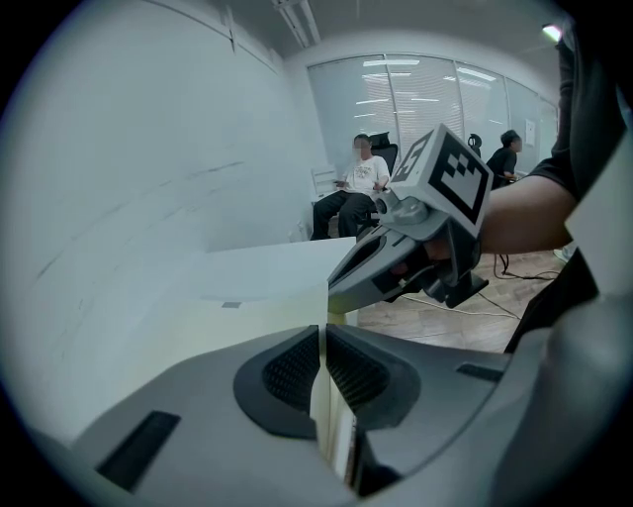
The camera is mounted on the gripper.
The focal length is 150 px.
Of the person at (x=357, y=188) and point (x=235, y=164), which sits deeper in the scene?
The person at (x=357, y=188) is the farther one.

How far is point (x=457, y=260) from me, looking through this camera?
About 83 millimetres.

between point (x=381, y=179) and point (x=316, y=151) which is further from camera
It would be point (x=316, y=151).

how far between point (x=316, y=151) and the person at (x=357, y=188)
Roughly 1120 millimetres.

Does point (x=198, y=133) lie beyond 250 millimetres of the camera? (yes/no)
Yes.

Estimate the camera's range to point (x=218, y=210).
It's roughly 616 millimetres from the lens.

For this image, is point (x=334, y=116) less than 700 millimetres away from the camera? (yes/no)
No.

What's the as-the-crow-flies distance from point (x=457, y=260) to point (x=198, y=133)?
~923 millimetres

